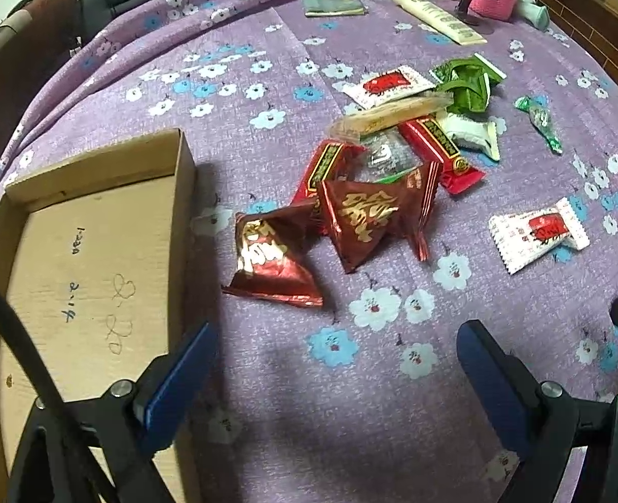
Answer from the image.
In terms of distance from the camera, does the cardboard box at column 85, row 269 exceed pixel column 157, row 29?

No.

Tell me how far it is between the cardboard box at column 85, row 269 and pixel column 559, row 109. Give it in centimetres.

Just about 43.1 centimetres.

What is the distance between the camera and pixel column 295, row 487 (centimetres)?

Maybe 11.9 centimetres.

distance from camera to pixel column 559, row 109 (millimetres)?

It's roughly 213 millimetres from the lens.

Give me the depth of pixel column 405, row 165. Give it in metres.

0.180 metres from the camera.

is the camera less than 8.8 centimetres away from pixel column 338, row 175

No.

